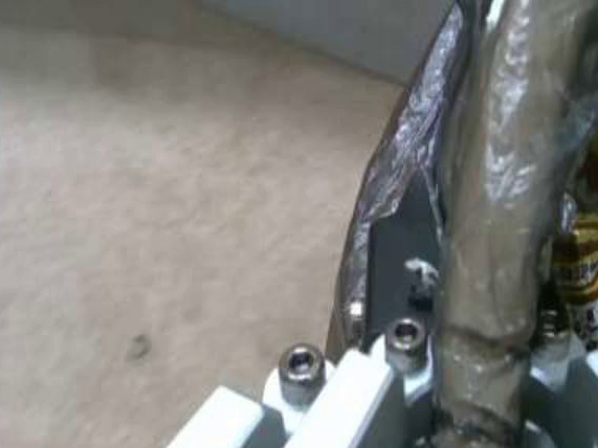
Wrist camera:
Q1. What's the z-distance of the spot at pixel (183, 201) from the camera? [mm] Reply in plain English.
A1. The spot at pixel (183, 201) appears at a camera distance of 520 mm.

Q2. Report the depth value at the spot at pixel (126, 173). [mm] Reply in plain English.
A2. The spot at pixel (126, 173) lies at roughly 540 mm from the camera.

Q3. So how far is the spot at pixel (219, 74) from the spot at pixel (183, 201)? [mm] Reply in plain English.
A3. As the crow flies, the spot at pixel (219, 74) to the spot at pixel (183, 201) is 129 mm.

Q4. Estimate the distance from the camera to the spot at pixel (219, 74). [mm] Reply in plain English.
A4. The spot at pixel (219, 74) sits 586 mm from the camera.

